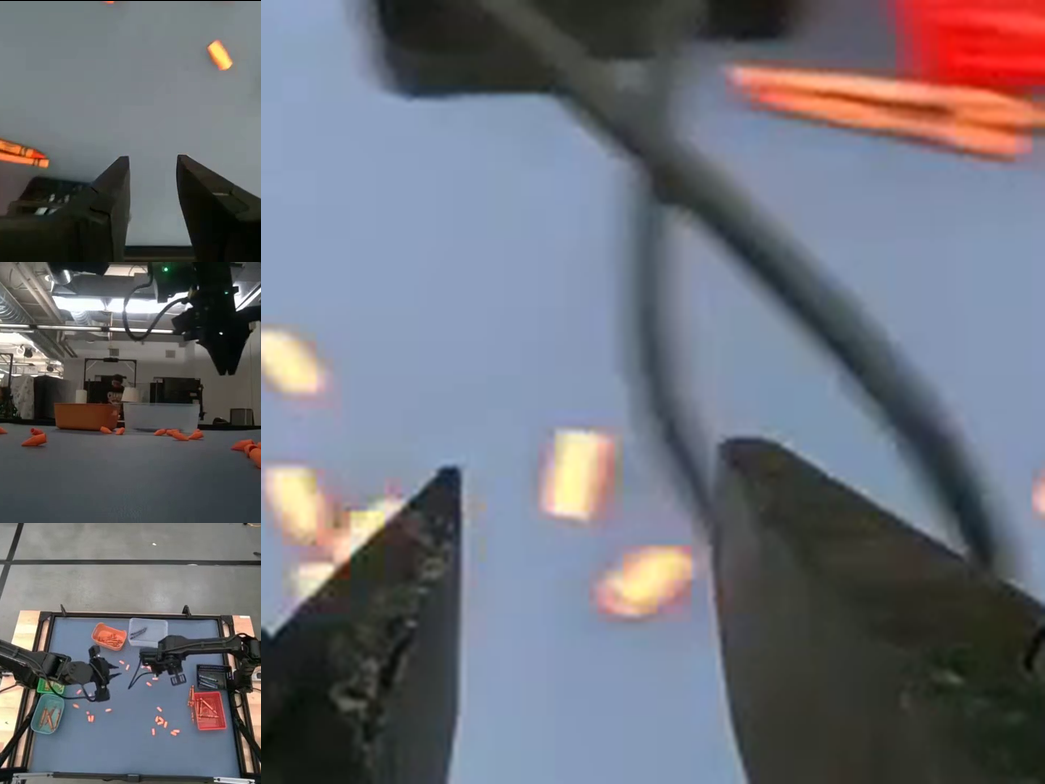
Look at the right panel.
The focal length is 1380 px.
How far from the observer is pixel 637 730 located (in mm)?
365

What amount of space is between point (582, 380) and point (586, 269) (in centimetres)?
4.4

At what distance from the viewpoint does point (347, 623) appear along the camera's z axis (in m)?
0.074

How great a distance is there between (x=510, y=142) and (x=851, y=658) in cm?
42.7

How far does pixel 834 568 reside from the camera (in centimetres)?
8.6

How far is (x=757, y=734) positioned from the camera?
9.8cm

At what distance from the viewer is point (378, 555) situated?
84mm

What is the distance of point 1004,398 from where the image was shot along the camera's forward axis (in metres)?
0.416

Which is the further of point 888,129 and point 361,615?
point 888,129

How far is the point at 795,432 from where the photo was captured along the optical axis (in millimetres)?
414

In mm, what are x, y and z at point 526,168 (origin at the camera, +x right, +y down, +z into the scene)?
(-45, -79, 484)

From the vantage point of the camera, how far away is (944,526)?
0.394 meters

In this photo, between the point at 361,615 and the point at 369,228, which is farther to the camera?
the point at 369,228

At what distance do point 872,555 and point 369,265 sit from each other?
15.51 inches

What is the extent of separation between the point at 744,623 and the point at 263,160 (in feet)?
1.432

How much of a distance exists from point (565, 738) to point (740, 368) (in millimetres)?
125

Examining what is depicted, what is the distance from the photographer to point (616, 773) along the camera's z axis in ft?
1.177

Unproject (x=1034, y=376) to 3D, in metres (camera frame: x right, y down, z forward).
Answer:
(0.107, -0.005, 0.420)

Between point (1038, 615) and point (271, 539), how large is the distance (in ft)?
1.150

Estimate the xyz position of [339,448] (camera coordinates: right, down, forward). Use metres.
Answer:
(-0.097, 0.018, 0.420)
